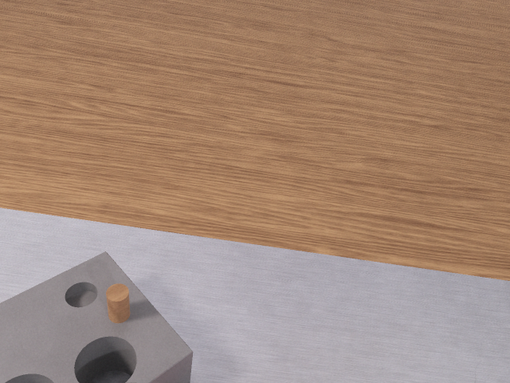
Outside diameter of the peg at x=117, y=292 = 1.2 centimeters
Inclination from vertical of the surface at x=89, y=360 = 0 degrees
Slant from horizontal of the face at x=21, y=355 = 0 degrees
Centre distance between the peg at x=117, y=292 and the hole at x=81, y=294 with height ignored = 2.8 centimeters
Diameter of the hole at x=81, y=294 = 1.9 centimeters
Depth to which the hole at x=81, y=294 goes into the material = 0.9 centimeters
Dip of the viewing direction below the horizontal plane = 40 degrees
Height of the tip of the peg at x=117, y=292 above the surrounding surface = 2.1 centimeters
